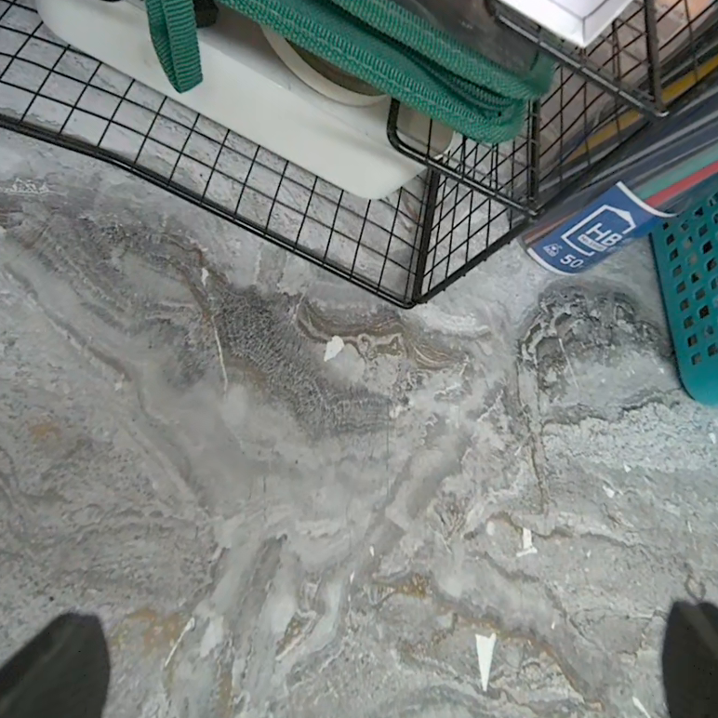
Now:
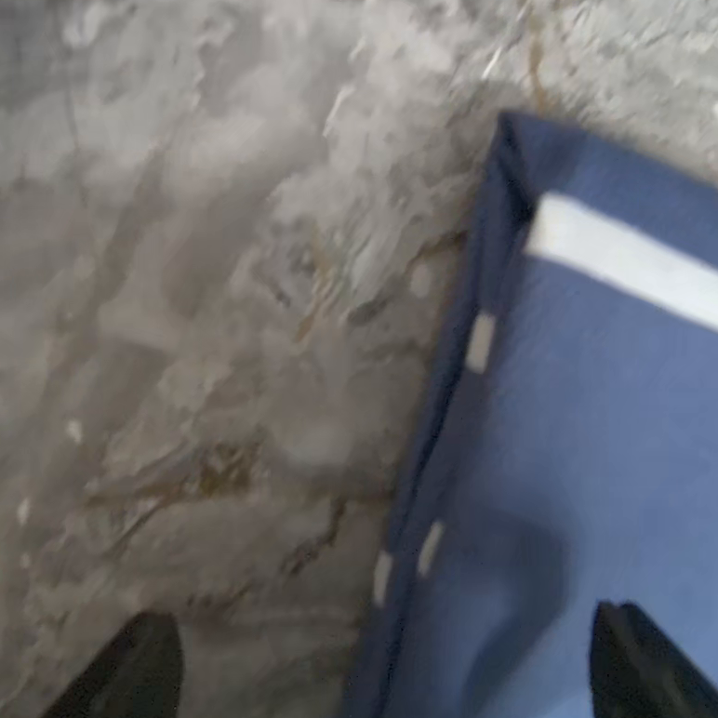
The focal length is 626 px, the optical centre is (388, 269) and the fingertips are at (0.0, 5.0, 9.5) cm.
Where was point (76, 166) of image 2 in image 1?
[386, 456]
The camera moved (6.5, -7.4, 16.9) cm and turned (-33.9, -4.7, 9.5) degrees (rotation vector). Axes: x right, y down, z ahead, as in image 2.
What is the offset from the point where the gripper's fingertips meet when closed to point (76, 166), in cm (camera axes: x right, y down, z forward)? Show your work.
Same point in image 1: (386, 456)
Lens distortion: small
Corrected for the turn = (386, 456) rotated by (33.9, 4.7, -9.5) degrees = (438, 69)
Shift in x = 438 - 76 = 362 px
Pixels from centre = 438 - 388 = 50 px
Depth = (focal length · move right - pixels from centre · move ahead) / shift = (626 · 6.5 - 50 · 16.9) / 362 = (4069 - 845) / 362 = 3224 / 362 = 8.9 cm
Right of the camera = (x - centre x) · depth / focal length = (76 - 388) · 8.9 / 626 = -4.4 cm
Down from the camera = (y - centre y) · depth / focal length = (166 - 269) · 8.9 / 626 = -1.5 cm
From the fingertips = (right, down, depth) - fingertips = (-4.4, -1.5, 8.9) - (0.0, 5.0, 9.5) = (-4.4, -6.5, -0.6) cm
Would the fingertips close on that exact spot? no
